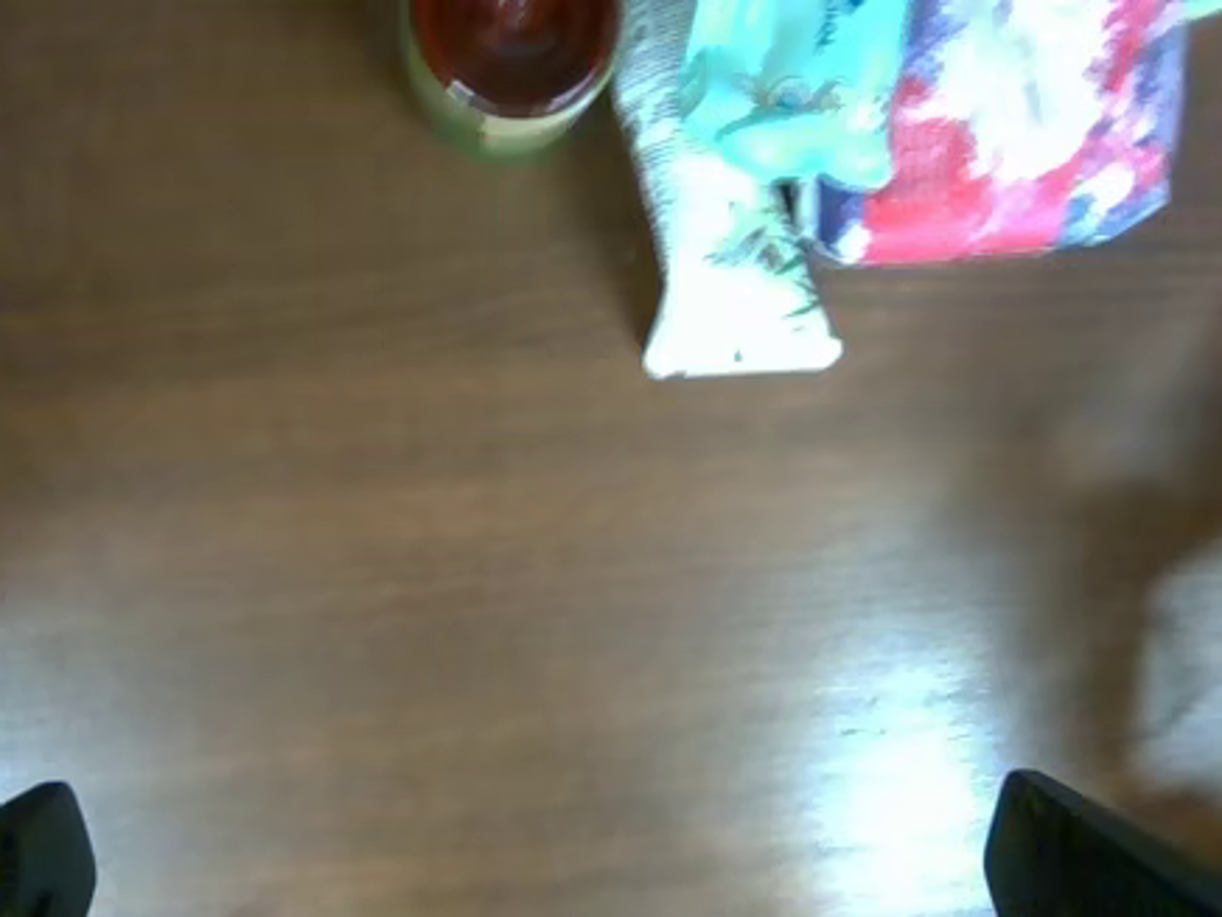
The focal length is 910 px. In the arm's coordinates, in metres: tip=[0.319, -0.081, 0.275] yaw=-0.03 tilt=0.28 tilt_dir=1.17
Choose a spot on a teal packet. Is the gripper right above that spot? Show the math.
Teal packet: pixel (797, 60)
Going straight down, the gripper lands at: (473, 452)
Gap right in the image: about 0.099 m
Gap up in the image: about 0.133 m
Image right, in the arm's axes = (cos(yaw), sin(yaw)) = (cos(-0.03), sin(-0.03)) = (1.000, -0.030)
Image up, in the arm's axes = (-sin(yaw), cos(yaw)) = (0.030, 1.000)
Move = gap right * image right + gap up * image up = 0.099 * (1.000, -0.030) + 0.133 * (0.030, 1.000) = (0.103, 0.130) m
New position = tip + move = (0.319, -0.081) + (0.103, 0.130) = (0.422, 0.049) m
Distance to move = sqrt(0.103^2 + 0.130^2) = 0.166 m
Lined up (within 0.02 m)? 0.166 >= 0.02, so no
